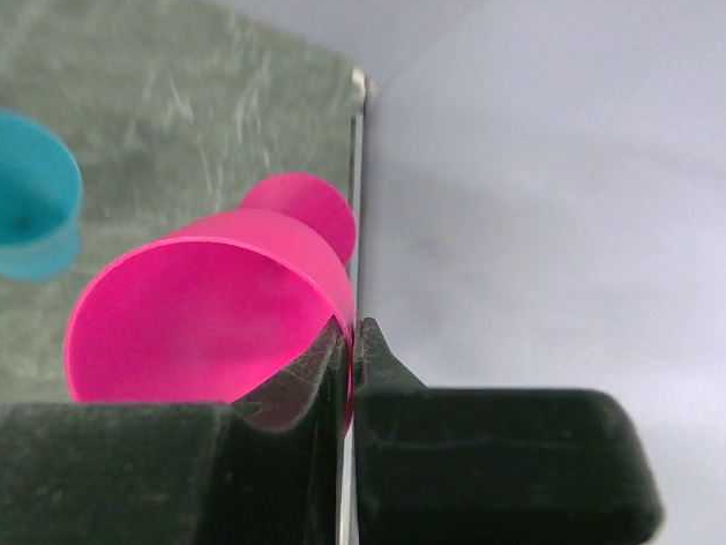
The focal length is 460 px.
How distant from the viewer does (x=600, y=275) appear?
0.329 m

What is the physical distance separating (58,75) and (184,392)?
1.376 ft

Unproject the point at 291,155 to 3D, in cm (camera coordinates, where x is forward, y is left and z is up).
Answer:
(55.2, 8.7, 14.2)

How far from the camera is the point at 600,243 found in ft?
1.090

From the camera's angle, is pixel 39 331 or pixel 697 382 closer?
pixel 697 382

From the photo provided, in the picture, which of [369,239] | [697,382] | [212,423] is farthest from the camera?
[369,239]

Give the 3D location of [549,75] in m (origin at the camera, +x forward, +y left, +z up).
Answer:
(0.391, -0.164, 0.173)

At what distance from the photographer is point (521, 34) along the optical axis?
0.426m

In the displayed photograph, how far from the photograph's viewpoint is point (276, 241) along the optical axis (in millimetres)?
138

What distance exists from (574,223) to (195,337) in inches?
11.69

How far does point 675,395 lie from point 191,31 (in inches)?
22.49

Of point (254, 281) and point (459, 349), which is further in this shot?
point (459, 349)

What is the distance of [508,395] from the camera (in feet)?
0.114

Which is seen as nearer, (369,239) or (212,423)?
(212,423)

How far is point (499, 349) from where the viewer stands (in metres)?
0.403

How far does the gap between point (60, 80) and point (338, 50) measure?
1.065 feet

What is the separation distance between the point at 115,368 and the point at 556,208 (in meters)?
0.337

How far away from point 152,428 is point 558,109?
41.9cm

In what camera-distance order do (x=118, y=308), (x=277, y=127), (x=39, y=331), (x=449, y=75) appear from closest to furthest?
(x=118, y=308)
(x=39, y=331)
(x=449, y=75)
(x=277, y=127)

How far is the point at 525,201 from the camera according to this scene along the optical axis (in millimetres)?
398

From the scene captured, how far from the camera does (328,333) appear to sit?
124mm

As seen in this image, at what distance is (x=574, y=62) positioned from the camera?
37.1 cm

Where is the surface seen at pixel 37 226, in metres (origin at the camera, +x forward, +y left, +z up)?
(0.366, 0.262, 0.037)
